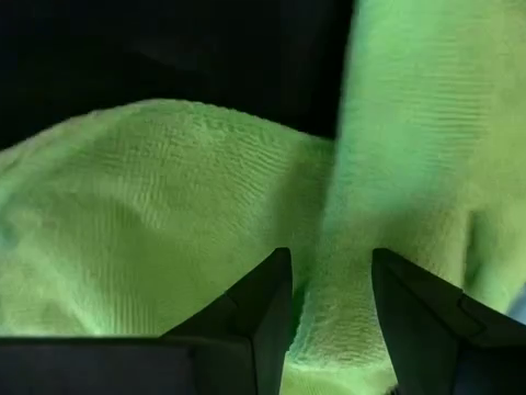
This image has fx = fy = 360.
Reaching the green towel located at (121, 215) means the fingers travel 6.0 cm left, 1.8 cm up and 0.6 cm back.
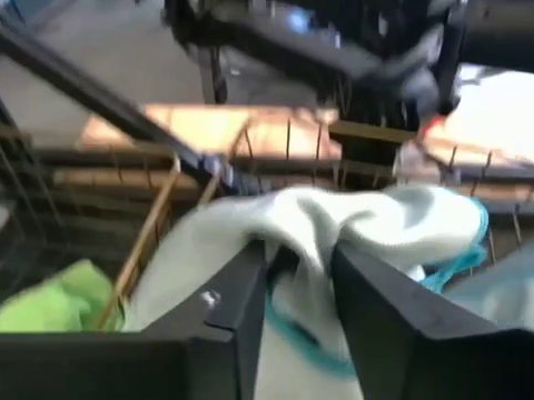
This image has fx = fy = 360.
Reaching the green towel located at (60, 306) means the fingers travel 16.2 cm left, 10.6 cm down and 11.7 cm forward.
